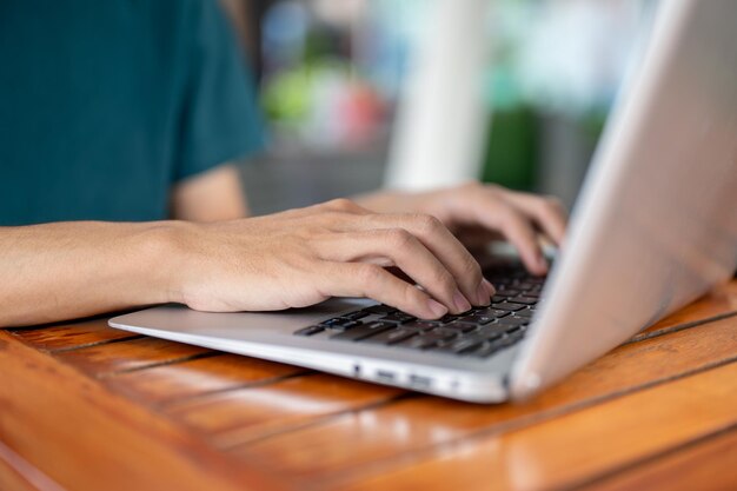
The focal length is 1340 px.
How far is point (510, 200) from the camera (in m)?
0.994
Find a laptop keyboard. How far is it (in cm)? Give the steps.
Location: (445, 329)
Opposite edges: (294, 333), (537, 305)
Span in the image = sqrt((537 - 294)^2 + (333 - 305)^2) = 245 px
True span: about 12.9 cm
Distance = focal length * true span / span in the image = 1340 * 12.9 / 245 = 70.6 cm
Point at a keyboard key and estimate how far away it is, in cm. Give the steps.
Location: (363, 331)
Opposite edges: (330, 338), (394, 324)
Span in the image = sqrt((394 - 330)^2 + (338 - 324)^2) = 66 px
True span: about 3.4 cm
Distance = focal length * true span / span in the image = 1340 * 3.4 / 66 = 69.0 cm
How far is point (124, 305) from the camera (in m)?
0.800
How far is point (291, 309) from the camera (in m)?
0.768
